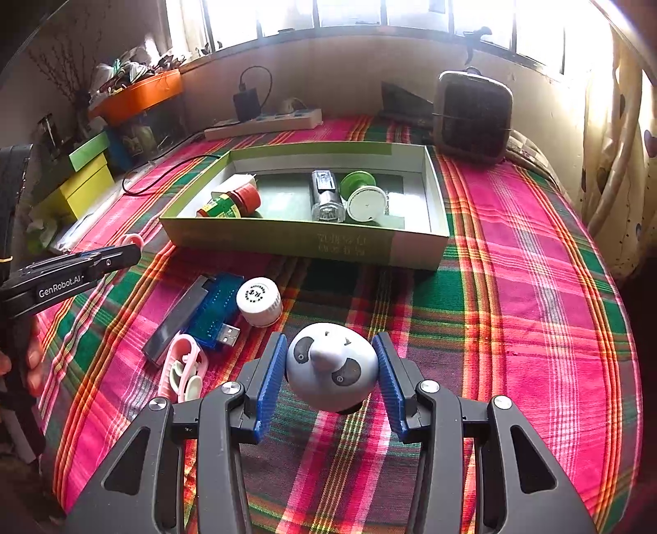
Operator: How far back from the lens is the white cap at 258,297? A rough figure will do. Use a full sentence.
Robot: Seen from the camera, the white cap at 258,297 lies at a depth of 15cm.
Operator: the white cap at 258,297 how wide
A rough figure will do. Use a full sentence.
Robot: The true width of the white cap at 258,297 is 3cm.
